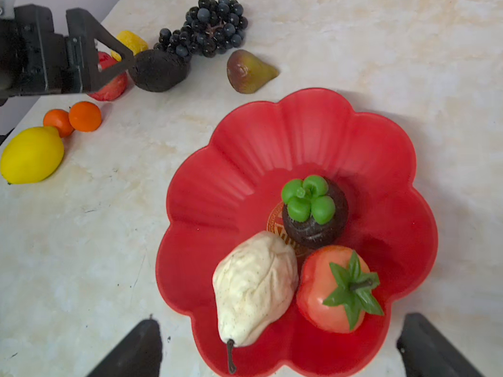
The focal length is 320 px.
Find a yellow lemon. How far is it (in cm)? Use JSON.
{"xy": [33, 153], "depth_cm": 45.4}
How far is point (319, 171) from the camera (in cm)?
35.3
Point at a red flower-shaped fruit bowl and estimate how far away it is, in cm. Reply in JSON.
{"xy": [297, 137], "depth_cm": 36.0}
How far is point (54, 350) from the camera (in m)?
0.349
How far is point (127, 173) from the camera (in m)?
0.442
